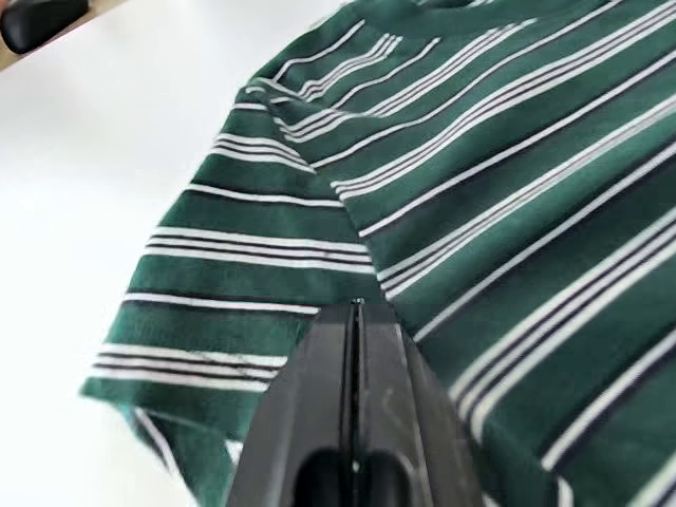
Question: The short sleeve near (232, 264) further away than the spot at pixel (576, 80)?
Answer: No.

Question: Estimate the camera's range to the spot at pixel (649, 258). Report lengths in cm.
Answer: 7.9 centimetres.

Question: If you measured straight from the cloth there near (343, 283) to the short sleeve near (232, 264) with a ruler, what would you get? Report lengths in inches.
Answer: 1.4 inches.

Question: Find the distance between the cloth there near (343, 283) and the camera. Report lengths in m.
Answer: 0.094 metres.

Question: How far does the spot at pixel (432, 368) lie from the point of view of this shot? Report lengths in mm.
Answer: 76 millimetres.

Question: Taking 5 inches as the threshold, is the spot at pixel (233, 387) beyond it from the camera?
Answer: No.

